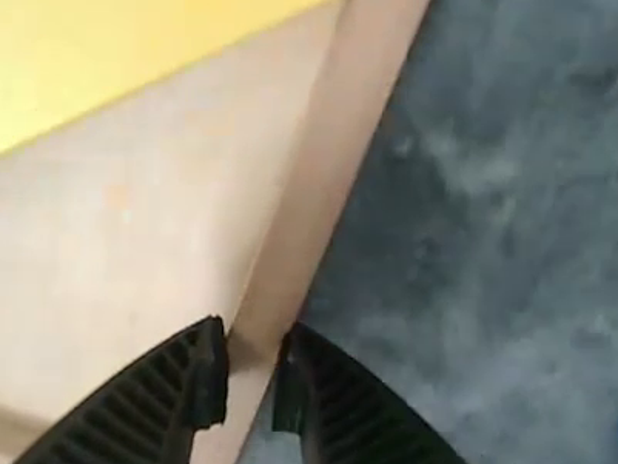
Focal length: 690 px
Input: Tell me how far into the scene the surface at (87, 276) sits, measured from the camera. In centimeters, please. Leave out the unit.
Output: 13.0
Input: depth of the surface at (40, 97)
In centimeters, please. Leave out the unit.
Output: 11.3
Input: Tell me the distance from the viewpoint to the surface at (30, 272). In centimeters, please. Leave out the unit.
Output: 12.9
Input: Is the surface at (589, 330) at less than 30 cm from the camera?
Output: yes
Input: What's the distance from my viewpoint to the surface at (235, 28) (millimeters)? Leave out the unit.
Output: 110
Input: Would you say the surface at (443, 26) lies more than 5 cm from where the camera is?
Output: yes
